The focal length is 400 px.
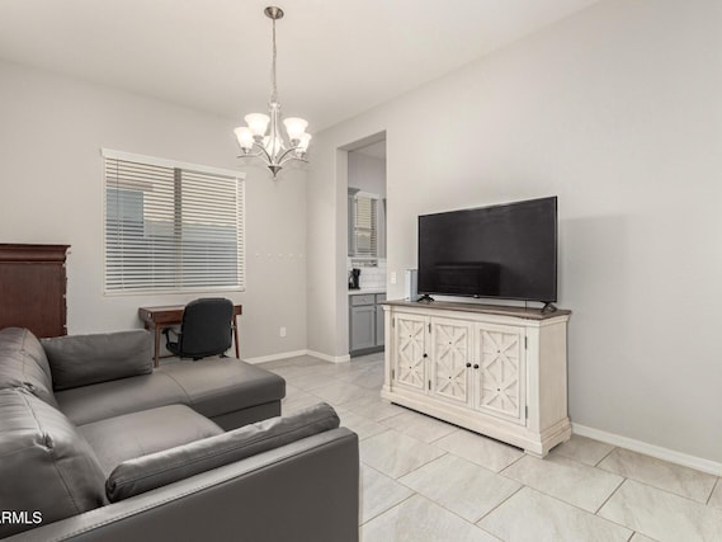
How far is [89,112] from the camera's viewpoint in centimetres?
398

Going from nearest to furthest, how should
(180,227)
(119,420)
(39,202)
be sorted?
1. (119,420)
2. (39,202)
3. (180,227)

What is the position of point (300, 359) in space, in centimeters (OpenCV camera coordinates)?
(-81, 117, 534)

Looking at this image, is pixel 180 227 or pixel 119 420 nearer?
pixel 119 420

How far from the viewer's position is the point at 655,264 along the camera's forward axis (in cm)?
263

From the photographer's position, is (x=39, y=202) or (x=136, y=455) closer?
(x=136, y=455)

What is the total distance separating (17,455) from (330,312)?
441cm

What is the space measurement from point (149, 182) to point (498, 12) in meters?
3.68

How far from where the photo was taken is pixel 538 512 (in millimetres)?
2043

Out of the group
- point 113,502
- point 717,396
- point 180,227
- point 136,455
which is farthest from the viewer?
point 180,227

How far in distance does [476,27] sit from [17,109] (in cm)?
403

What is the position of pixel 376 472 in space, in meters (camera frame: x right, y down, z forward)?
(0.09, 1.21, 2.42)

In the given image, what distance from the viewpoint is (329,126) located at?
207 inches

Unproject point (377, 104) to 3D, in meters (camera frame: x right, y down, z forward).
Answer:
(0.18, -1.87, 4.55)

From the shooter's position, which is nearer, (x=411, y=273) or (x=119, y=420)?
(x=119, y=420)

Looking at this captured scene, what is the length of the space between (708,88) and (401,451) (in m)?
2.94

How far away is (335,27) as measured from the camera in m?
3.07

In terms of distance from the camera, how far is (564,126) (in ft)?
9.91

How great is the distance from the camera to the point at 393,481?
233 centimetres

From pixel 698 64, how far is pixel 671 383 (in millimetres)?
1973

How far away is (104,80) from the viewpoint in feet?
13.0

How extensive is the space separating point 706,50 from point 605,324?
70.0 inches

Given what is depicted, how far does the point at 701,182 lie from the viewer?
2.46m
